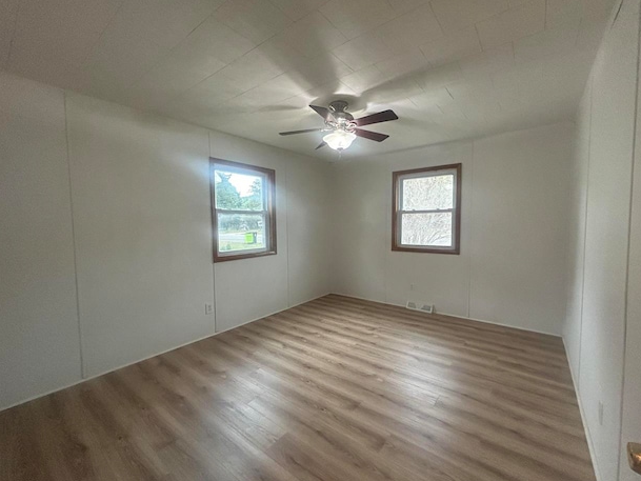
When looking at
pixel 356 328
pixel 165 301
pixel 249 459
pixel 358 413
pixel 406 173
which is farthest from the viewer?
pixel 406 173

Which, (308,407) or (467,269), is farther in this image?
(467,269)

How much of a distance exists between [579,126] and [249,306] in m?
4.21

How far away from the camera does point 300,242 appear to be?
4564 millimetres

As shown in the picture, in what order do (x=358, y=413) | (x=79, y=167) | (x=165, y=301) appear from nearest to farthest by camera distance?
1. (x=358, y=413)
2. (x=79, y=167)
3. (x=165, y=301)

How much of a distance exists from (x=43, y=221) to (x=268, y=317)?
105 inches

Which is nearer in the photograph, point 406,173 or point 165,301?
point 165,301

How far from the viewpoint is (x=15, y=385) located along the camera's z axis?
2113 millimetres

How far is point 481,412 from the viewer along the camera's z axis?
1.90 metres

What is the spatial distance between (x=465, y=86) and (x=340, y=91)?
3.40ft

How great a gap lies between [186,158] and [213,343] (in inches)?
85.3

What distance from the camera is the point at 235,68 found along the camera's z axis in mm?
1953

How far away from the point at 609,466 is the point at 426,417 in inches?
35.9

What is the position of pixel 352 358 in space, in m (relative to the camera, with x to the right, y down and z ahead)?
(0.33, 1.21, 2.73)

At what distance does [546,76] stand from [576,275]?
1.65 m

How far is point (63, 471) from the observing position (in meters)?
1.56

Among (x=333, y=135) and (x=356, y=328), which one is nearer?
(x=333, y=135)

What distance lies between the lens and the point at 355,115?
2763mm

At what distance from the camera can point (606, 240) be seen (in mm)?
1344

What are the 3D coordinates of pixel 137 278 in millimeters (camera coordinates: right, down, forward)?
(-1854, 384, 2749)

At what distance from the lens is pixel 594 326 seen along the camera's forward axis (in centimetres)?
157

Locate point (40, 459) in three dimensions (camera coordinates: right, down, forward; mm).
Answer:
(-1671, 1308, 1635)

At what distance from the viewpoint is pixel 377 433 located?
174cm
